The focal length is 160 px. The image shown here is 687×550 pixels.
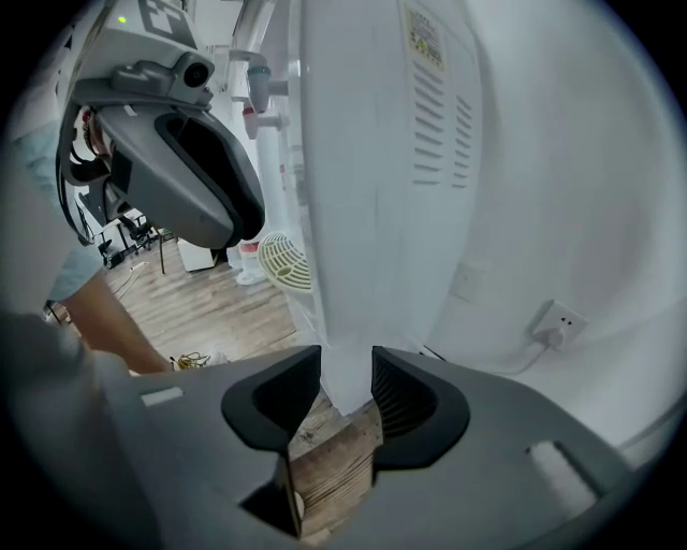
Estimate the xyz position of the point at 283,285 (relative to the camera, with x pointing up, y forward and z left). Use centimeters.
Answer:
(-1.9, 17.6, 6.4)

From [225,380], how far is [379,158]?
6.04 inches

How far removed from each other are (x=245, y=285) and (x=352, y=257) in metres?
1.006

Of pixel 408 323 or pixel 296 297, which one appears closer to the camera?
pixel 296 297

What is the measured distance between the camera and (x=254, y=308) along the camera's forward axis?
0.746 metres

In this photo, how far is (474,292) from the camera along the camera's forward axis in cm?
27.2

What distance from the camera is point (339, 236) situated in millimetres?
111

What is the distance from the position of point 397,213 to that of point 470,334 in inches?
14.05

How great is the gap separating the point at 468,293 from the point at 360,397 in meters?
0.341

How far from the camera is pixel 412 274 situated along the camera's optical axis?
188 millimetres

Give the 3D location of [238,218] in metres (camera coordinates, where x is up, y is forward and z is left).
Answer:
(0.023, 0.066, 0.047)

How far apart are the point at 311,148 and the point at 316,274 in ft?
0.266

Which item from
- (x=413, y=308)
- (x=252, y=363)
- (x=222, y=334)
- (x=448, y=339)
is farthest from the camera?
(x=222, y=334)

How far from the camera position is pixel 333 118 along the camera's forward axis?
0.242ft

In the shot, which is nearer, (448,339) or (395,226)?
(395,226)

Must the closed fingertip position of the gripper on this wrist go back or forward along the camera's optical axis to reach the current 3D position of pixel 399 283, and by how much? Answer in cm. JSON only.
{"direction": "forward", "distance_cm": 7.3}

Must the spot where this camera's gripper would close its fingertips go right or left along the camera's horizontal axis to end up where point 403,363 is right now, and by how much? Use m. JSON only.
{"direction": "right", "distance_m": 0.036}

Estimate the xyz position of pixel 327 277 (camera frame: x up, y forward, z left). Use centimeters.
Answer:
(-0.7, 12.1, 1.0)

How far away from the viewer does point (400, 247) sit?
0.502ft

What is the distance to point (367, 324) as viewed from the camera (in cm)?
18.0

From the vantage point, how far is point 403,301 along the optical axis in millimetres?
204

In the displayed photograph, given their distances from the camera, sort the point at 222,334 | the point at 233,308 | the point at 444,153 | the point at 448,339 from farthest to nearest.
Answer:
the point at 233,308
the point at 222,334
the point at 448,339
the point at 444,153

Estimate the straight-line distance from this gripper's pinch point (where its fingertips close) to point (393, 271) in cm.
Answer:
9.6

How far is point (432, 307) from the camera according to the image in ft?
0.961

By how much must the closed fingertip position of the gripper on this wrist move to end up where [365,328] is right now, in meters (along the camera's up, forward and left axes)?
(-0.017, 0.074, -0.035)

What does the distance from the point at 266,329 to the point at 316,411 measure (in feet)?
1.301

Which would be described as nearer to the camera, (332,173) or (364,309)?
(332,173)
